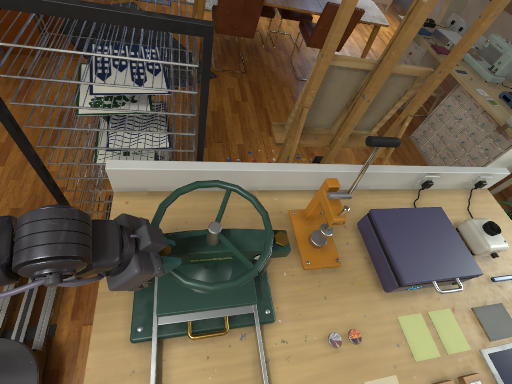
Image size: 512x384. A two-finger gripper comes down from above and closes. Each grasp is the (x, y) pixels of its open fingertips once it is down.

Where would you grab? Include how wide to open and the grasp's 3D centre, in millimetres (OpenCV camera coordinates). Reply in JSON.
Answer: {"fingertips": [[332, 327], [336, 353]], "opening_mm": 69, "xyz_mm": [241, 453, 818]}

